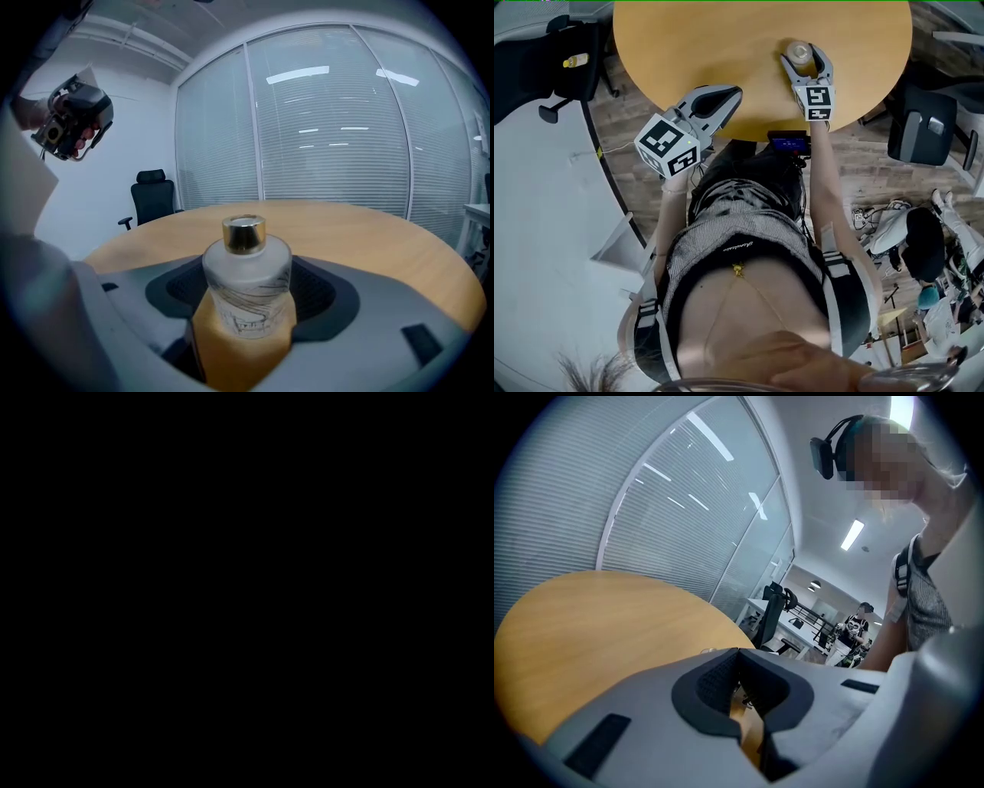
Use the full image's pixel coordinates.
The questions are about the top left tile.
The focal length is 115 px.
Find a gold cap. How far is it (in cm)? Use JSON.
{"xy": [244, 234], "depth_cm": 6.8}
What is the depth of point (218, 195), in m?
1.05
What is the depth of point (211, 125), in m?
0.96
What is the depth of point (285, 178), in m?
0.76
